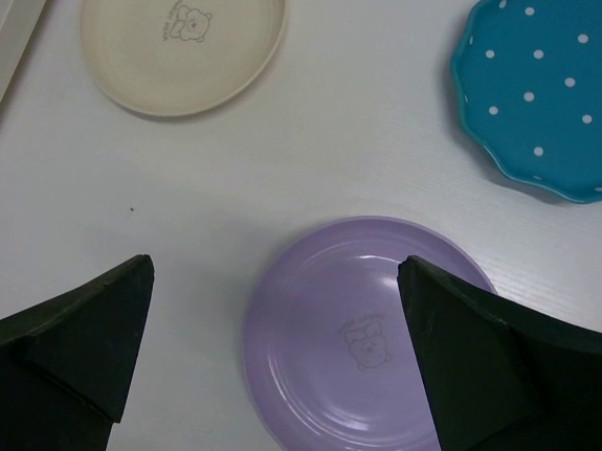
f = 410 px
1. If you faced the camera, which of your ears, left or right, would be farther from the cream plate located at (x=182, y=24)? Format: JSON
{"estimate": "left"}
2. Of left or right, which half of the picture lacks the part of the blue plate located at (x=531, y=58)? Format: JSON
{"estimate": "left"}
